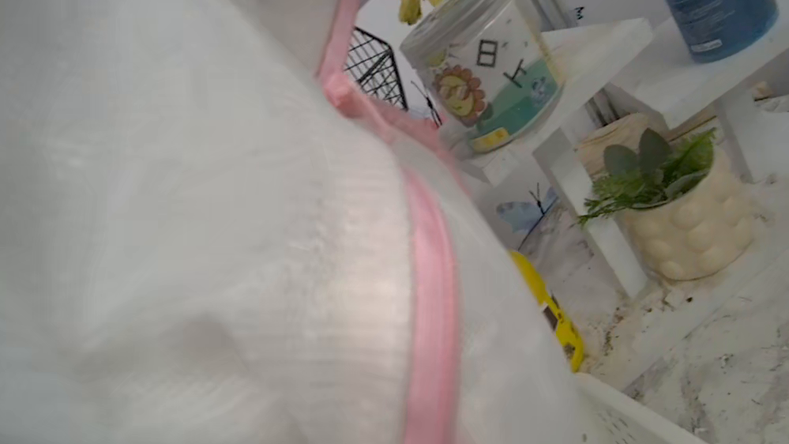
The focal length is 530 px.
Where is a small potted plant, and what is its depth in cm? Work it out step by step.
Location: (671, 191)
Endpoints: (637, 148), (693, 278)
Size in pixels = √((693 − 637)² + (278 − 148)²) = 142 px
Physical size ≈ 11.7 cm
Distance = focal length × physical size / size in pixels = 530 × 11.7 / 142 = 43.7 cm
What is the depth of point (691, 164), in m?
0.415
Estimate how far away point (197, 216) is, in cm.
8.4
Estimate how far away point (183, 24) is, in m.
0.095
